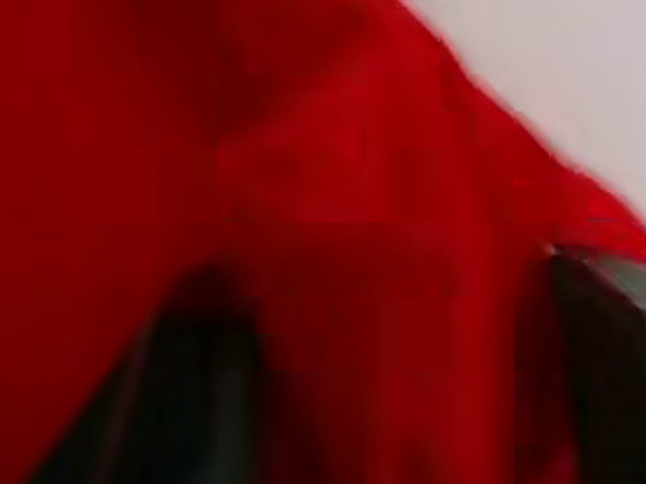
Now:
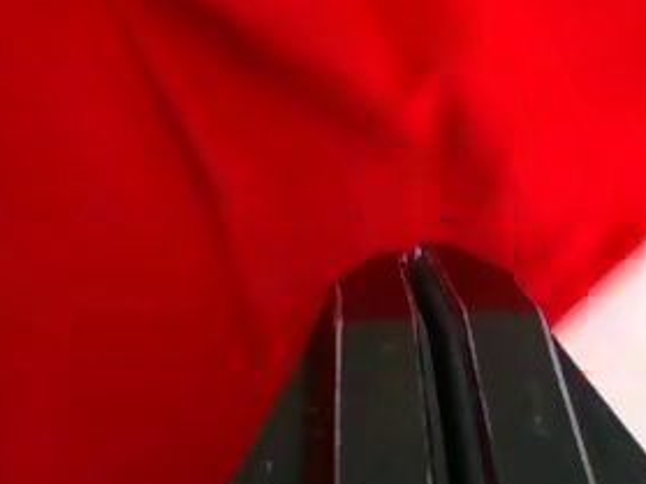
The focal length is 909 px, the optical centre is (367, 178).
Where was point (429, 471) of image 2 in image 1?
on the gripper
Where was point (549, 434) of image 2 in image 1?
on the gripper
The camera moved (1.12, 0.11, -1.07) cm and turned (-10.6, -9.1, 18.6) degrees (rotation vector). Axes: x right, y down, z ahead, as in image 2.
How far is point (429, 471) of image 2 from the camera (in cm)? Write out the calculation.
Match in image 1: it moves with the camera, so can't triangulate
Estimated depth ≈ 6.2 cm
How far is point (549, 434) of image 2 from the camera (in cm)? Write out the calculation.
Match in image 1: it moves with the camera, so can't triangulate
Estimated depth ≈ 6.3 cm
